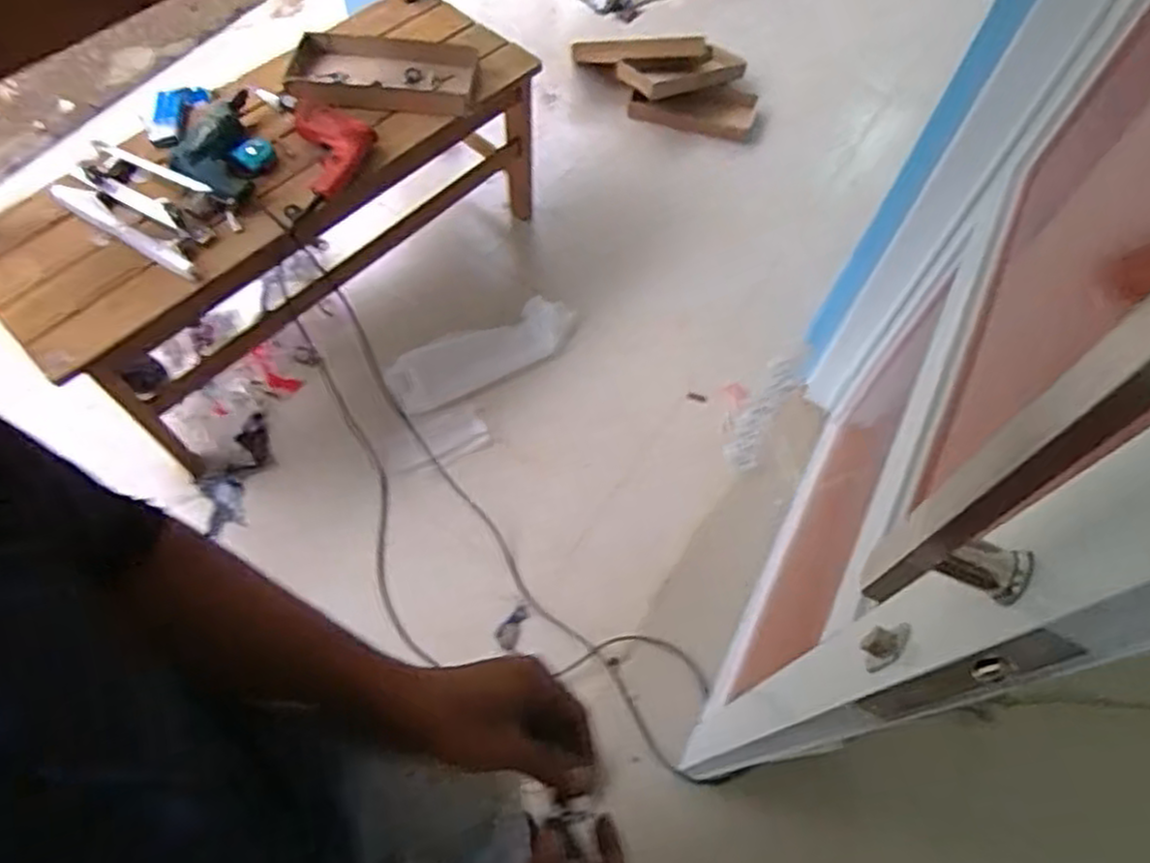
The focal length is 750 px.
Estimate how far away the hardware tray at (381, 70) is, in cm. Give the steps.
Opposite edges: (287, 66), (478, 82)
Real size ≈ 38.4 cm
Size in pixels = √((478 - 287)² + (82 - 66)²) = 192 px
Depth = focal length · real size / size in pixels = 750 · 38.4 / 192 = 150.0 cm
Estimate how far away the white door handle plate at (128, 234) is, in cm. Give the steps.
Opposite edges: (54, 184), (197, 276)
Real size ≈ 29.6 cm
Size in pixels = √((197 - 54)² + (276 - 184)²) = 170 px
Depth = focal length · real size / size in pixels = 750 · 29.6 / 170 = 130.6 cm
